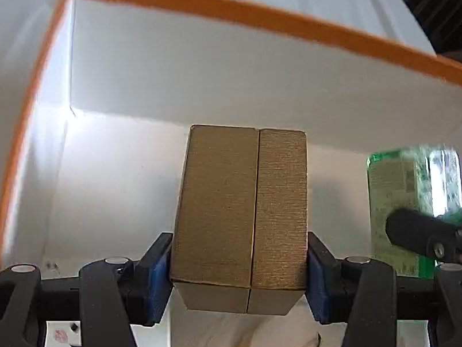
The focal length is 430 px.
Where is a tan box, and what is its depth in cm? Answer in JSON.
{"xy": [240, 222], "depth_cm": 13.4}
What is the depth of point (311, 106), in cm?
29.6
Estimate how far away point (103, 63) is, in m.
0.25
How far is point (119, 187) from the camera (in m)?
0.27
